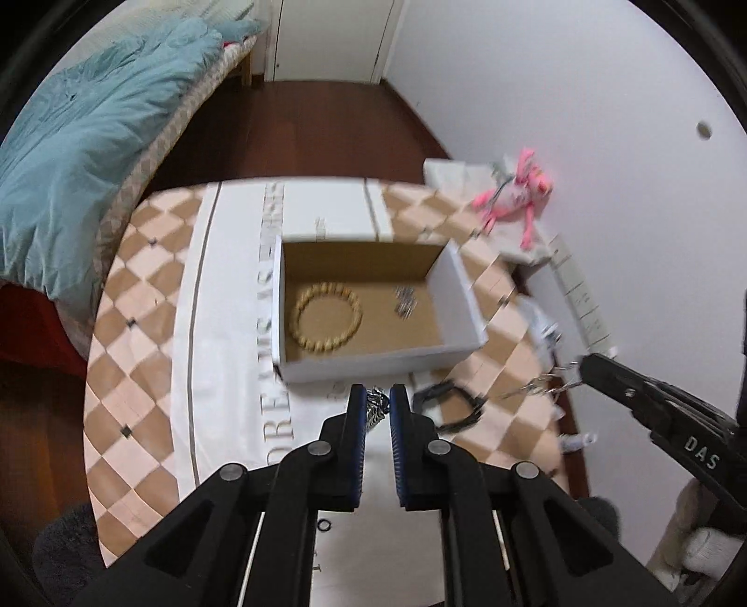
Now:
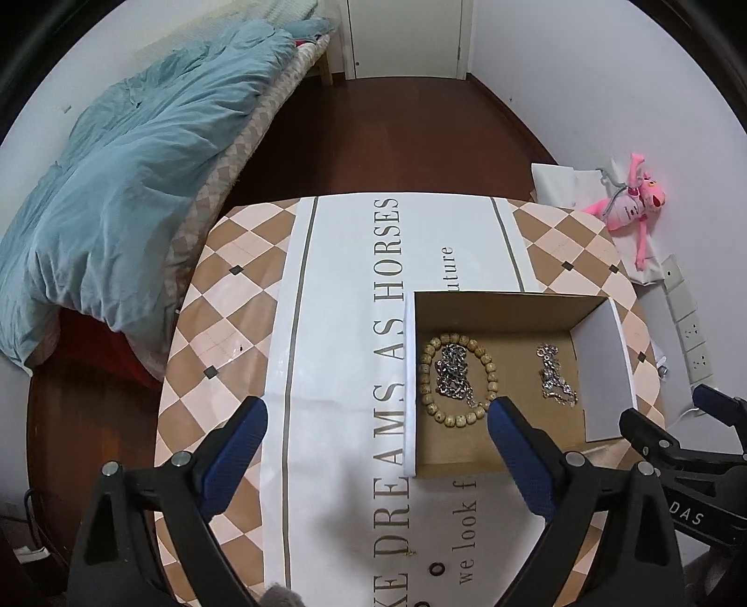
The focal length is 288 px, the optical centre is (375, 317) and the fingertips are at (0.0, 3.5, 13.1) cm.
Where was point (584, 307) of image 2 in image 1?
[432, 254]
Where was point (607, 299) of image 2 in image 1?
[447, 244]
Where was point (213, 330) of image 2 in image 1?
[133, 289]
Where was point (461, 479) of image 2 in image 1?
[333, 393]
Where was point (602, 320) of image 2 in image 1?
[445, 262]
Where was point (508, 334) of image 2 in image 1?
[369, 280]
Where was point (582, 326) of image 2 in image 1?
[432, 271]
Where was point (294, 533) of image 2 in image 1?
[200, 453]
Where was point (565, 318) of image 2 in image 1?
[417, 265]
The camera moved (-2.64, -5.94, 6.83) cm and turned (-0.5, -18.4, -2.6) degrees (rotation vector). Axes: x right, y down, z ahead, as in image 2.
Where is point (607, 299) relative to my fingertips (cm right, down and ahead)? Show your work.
In image 1: (447, 244)
Lens distortion: noticeable, but triangulation still works here
Without the rotation = (447, 244) rotated by (0.5, 18.4, 2.6) degrees = (562, 236)
Parallax in y = 236 - 299 = -63 px
Pixels from centre = 236 - 317 = -81 px
Depth = (focal length * move down - pixels from centre * move ahead) / parallax = (288 * (-5.94) - (-81) * 6.83) / (-63) = (-1710.72 - (-553.23)) / (-63) = -1157.49 / (-63) = 18.4 cm
Right of the camera ≈ 19.6 cm
Down from the camera ≈ -1.6 cm
From the fingertips = (right, down, depth) - fingertips = (19.6, -1.6, 18.4) - (0.0, 3.5, 13.1) = (19.6, -5.1, 5.3) cm
Would closing now pinch that exact spot? no
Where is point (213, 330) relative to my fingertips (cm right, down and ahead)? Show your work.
In image 1: (133, 289)
Lens distortion: too large to triangulate
Depth ≈ 26.3 cm
Right of the camera ≈ -16.8 cm
Down from the camera ≈ 1.3 cm
From the fingertips = (right, down, depth) - fingertips = (-16.8, 1.3, 26.3) - (0.0, 3.5, 13.1) = (-16.8, -2.2, 13.2) cm
Would closing now pinch that exact spot? no
